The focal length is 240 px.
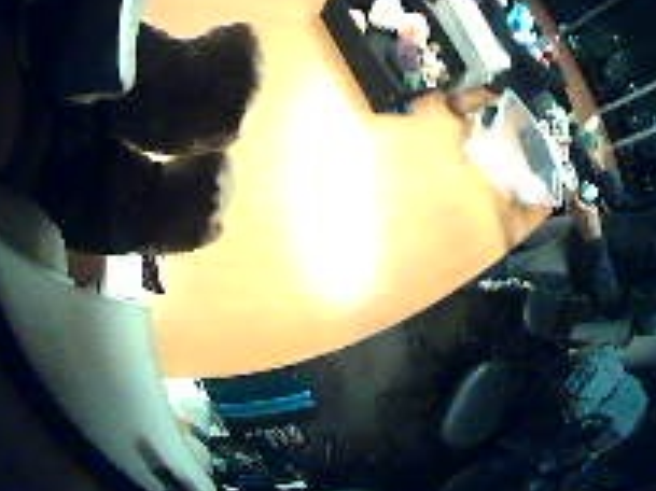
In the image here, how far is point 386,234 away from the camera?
618mm

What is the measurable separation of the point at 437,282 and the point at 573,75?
2.77m

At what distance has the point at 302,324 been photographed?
560mm

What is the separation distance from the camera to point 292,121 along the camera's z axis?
1.757 feet

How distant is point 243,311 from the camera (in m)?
0.52

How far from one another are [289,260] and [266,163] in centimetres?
20.9

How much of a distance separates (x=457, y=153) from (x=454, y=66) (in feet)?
1.04

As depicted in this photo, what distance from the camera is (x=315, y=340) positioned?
1.863 ft

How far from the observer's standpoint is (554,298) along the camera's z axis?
4.307ft

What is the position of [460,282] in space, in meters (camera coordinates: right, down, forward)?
(0.378, 0.137, 0.696)

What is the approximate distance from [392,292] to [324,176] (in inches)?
12.88

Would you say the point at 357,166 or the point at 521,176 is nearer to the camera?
the point at 357,166

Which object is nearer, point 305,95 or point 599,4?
point 305,95

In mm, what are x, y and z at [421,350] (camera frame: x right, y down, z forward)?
(547, 731, 1590)

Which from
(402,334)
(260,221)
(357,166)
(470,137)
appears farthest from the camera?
(402,334)

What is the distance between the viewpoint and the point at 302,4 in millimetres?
511

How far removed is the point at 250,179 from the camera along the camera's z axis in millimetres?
517

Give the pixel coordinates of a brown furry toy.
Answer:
[182, 127]
